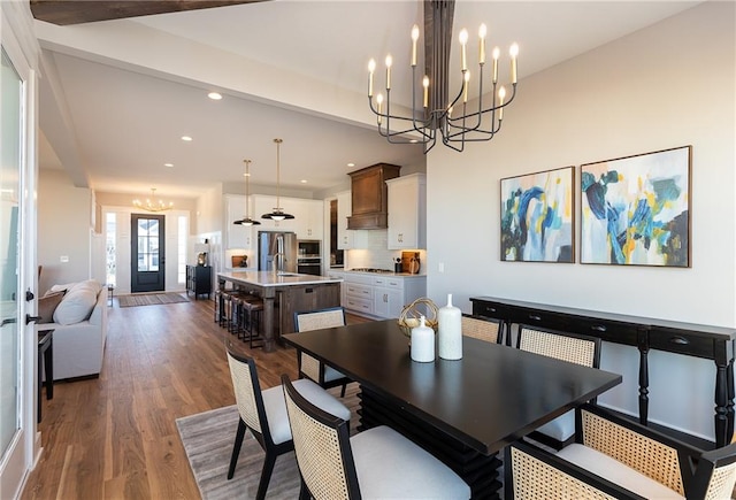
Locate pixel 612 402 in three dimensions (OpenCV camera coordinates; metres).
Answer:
(1.97, 1.23, 2.87)

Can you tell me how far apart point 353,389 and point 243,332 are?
2.75 m

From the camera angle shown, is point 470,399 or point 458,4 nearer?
point 470,399

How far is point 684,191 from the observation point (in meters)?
2.40

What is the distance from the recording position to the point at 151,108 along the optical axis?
394cm

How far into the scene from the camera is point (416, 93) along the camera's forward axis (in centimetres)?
359

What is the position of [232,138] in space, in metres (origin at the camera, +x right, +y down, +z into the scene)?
(-1.88, -1.55, 4.96)

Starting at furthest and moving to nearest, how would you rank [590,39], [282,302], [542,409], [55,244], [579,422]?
[55,244] → [282,302] → [590,39] → [579,422] → [542,409]

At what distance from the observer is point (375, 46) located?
2783mm

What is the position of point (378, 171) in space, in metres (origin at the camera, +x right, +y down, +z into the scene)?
(0.20, -1.42, 6.49)

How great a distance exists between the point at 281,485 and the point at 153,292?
998cm

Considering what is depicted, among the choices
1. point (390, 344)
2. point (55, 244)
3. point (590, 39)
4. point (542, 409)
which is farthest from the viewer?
point (55, 244)

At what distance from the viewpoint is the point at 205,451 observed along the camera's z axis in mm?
2303

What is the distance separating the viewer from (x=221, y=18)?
8.14ft

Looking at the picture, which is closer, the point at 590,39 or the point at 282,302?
the point at 590,39

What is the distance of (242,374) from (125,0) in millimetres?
2140

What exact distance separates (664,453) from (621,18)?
272 cm

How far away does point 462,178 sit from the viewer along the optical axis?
391cm

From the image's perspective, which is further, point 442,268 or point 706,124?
point 442,268

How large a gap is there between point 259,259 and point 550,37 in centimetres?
682

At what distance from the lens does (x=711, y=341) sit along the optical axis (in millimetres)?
2107

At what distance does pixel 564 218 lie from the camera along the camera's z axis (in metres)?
3.05

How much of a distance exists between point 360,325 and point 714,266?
2363mm
